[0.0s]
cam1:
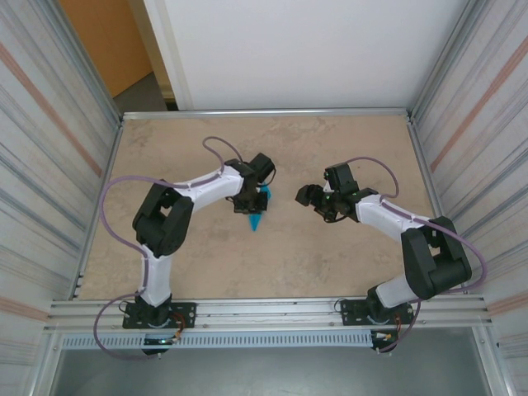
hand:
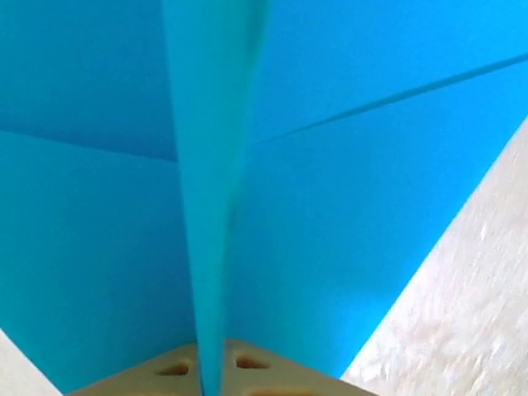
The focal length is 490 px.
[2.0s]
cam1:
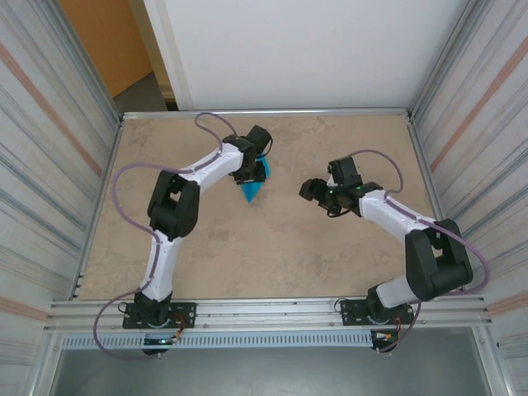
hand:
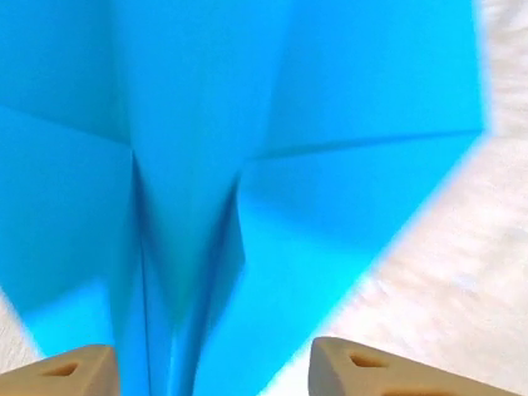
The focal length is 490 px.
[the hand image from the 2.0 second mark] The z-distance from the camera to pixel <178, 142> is 4 in.
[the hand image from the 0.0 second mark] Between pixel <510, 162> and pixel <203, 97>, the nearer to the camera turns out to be pixel <203, 97>.
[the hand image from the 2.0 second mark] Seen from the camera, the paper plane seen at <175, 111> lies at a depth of 4 in.
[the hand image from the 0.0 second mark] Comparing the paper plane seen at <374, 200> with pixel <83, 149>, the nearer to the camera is pixel <83, 149>.
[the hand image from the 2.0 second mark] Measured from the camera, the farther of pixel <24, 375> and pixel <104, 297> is pixel <104, 297>.
